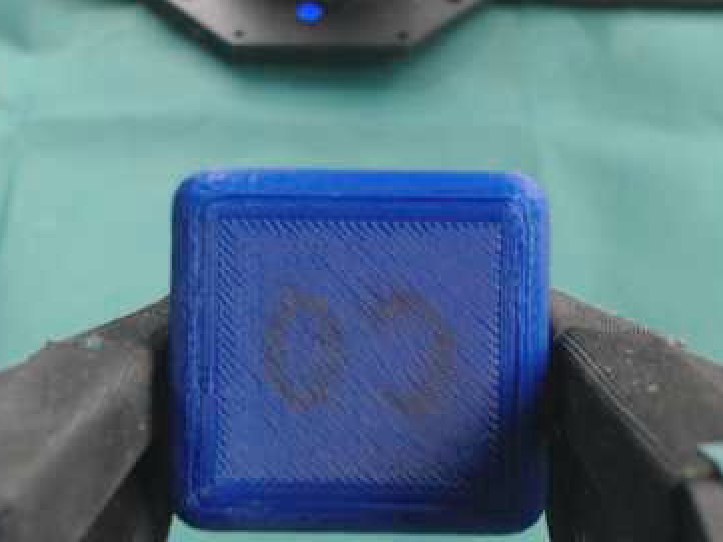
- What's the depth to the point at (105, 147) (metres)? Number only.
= 0.586
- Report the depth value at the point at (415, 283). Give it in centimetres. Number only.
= 15.4
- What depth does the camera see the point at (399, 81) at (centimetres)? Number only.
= 61.9
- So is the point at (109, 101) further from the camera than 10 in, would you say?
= yep
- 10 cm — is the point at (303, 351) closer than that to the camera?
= nope
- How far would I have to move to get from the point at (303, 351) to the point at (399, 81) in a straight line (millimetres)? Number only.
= 475
